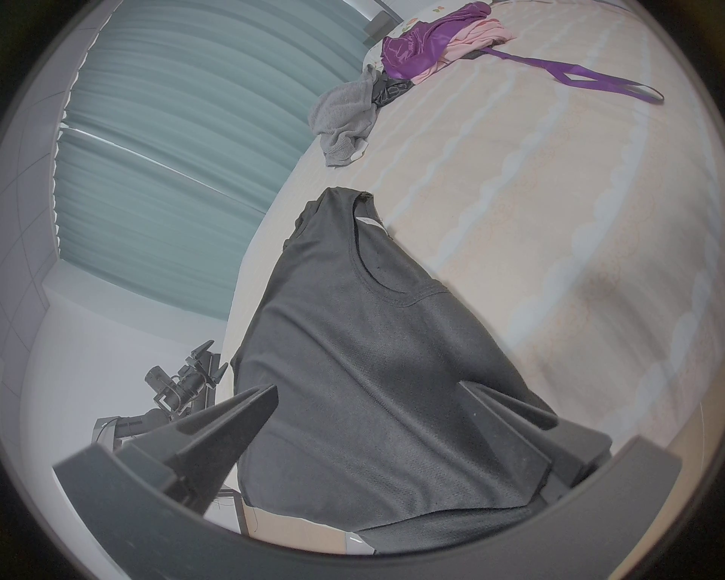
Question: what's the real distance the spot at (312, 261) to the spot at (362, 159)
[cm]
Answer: 20.2 cm

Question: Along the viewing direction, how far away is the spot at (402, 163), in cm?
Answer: 21.6 cm

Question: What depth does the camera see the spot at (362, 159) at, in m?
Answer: 0.307 m

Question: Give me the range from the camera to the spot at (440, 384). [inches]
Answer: 4.1 in

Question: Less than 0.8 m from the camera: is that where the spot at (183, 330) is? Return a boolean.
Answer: false

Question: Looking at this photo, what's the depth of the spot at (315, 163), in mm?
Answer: 587 mm

